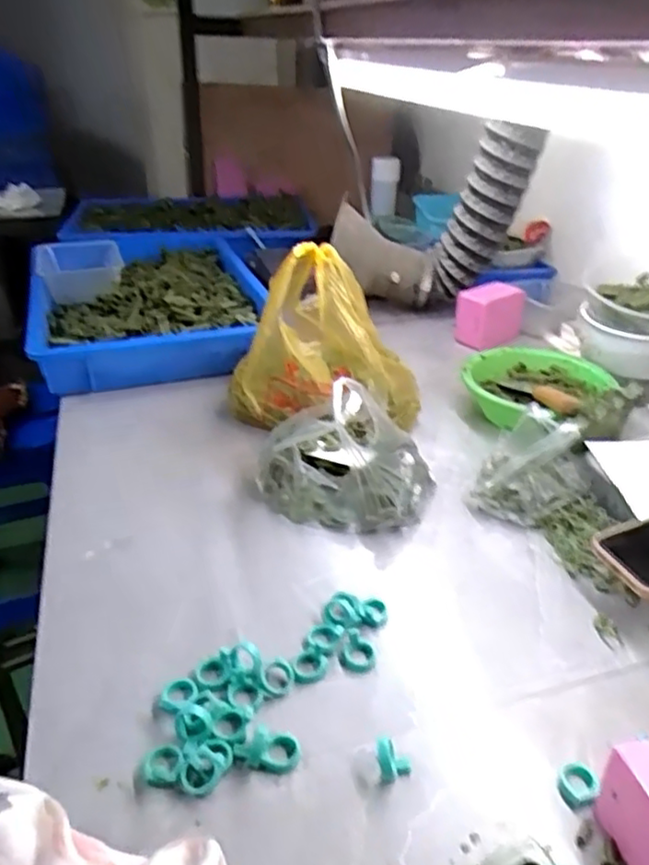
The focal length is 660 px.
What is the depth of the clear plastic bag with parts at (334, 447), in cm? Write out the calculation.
Edges: (296, 413), (388, 532)
Actual size ~ 16.4 cm
Size in the image = sqrt((388 - 296)**2 + (532 - 413)**2) = 150 px
Distance from the camera = focal length * actual size / size in the image = 660 * 16.4 / 150 = 72.2 cm
